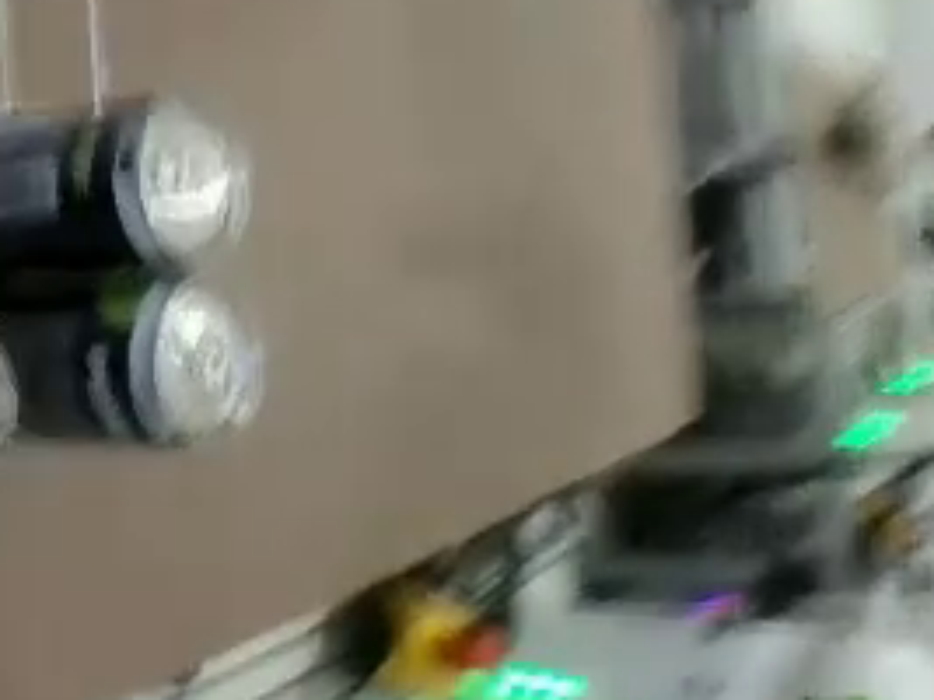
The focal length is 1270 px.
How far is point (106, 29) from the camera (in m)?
0.57
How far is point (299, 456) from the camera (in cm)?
68.2
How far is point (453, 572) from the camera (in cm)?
105.7
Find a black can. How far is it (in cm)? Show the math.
Position in the image: (145, 358)
Opposite edges: (125, 285), (125, 442)
Span in the image = 442 - 285 = 157 px
Physical span ≈ 4.8 cm
Depth = focal length × physical span / span in the image = 1270 × 4.8 / 157 = 38.8 cm
